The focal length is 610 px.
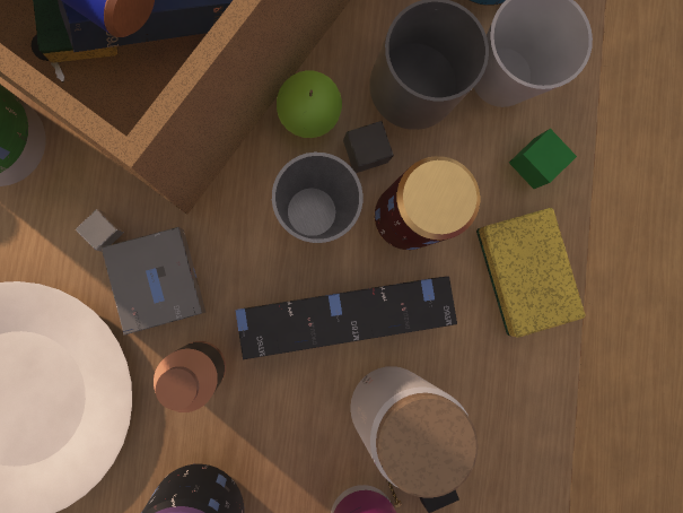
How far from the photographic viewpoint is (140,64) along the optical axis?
576 millimetres

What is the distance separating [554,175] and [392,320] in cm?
20.4

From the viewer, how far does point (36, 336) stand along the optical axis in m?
0.550

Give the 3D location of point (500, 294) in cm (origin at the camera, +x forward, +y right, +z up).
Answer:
(58.4, 15.1, -3.6)

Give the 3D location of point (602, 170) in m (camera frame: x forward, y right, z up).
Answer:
(1.290, 0.541, 0.179)

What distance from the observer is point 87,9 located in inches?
17.26

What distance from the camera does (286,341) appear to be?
0.539 meters

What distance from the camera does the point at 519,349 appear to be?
0.600 meters

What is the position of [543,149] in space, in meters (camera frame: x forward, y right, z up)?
(0.576, 0.188, 0.099)

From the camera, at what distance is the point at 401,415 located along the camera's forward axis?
0.432 m

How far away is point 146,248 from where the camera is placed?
54.0 centimetres

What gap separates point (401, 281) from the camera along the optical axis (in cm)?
59.2

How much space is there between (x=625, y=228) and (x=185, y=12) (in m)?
1.069

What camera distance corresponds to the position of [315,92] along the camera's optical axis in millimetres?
537
